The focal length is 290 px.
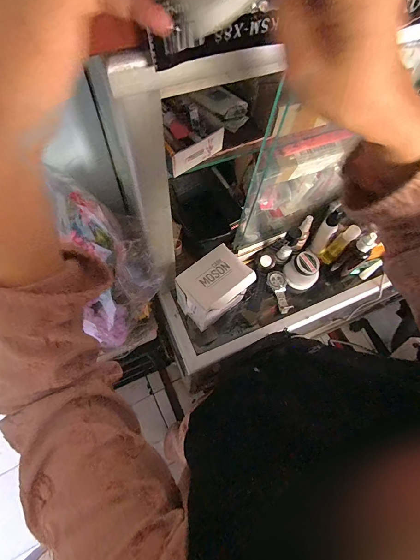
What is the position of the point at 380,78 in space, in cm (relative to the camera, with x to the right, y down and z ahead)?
(8.8, -10.4, 15.2)

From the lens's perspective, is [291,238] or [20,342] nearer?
[20,342]

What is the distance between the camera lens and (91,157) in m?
0.593

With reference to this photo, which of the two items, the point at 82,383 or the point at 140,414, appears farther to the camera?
the point at 140,414

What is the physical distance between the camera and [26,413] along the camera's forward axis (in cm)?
24.0

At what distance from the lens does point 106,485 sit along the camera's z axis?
21.4 cm

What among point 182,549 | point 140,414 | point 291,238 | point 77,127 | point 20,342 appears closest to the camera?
point 182,549

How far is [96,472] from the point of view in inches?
8.63

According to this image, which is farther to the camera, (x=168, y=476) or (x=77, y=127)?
(x=77, y=127)

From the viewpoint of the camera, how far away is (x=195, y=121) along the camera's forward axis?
371mm

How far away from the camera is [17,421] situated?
23.9 cm

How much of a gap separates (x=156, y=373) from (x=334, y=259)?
1064 mm

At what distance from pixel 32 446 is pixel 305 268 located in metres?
0.608

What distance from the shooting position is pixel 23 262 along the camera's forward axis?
7.35 inches

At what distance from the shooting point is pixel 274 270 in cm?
70.4

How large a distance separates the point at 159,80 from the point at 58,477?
335 mm

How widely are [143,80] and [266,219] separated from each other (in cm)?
45.0

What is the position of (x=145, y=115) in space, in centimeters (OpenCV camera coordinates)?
(-6.3, -16.2, 28.8)

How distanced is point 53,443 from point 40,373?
0.055m

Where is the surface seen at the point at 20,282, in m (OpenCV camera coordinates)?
(-0.122, 0.002, 0.188)

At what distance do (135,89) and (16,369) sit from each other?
9.98 inches

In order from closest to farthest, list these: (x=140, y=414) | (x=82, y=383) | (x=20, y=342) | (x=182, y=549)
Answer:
(x=182, y=549)
(x=20, y=342)
(x=82, y=383)
(x=140, y=414)

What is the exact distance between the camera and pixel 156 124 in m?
0.301
